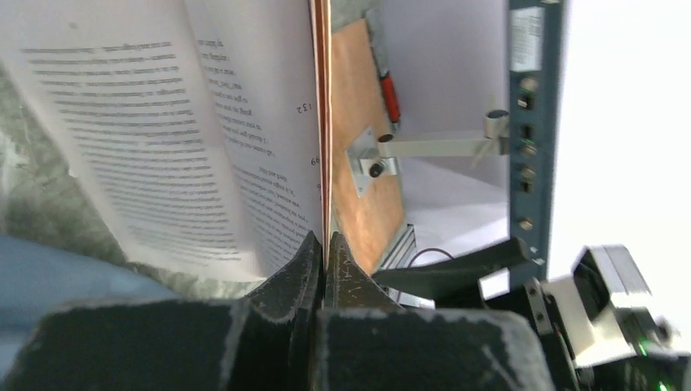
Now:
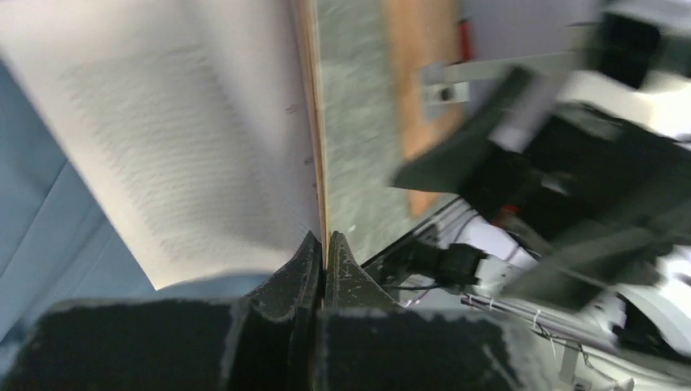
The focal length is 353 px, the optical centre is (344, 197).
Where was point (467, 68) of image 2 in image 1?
[394, 147]
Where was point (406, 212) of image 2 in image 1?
hidden
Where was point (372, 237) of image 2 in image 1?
hidden
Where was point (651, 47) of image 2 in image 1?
moved
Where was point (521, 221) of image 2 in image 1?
out of view
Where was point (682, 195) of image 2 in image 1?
moved
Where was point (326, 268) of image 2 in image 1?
on the gripper
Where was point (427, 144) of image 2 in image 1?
[366, 211]
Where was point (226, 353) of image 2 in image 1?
on the gripper
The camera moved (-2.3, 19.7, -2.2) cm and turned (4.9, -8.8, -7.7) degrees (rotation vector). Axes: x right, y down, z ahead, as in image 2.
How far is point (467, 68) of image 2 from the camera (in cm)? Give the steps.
Match in image 1: (394, 147)
Lens distortion: small
With the camera's turn undone = (394, 147) rotated by (-4.9, 8.8, 7.7) degrees = (455, 187)
Shift in y = 187 - 68 = 119 px
Pixels from centre = 187 - 197 = -10 px
Depth = (focal length * move down - pixels from centre * move ahead) / shift = (353 * 19.7 - (-10) * (-2.2)) / 119 = (6954.1 - 22) / 119 = 6932.1 / 119 = 58.3 cm
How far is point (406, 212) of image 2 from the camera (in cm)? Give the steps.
Match in image 1: hidden, so can't triangulate
Depth by eye: about 67.7 cm
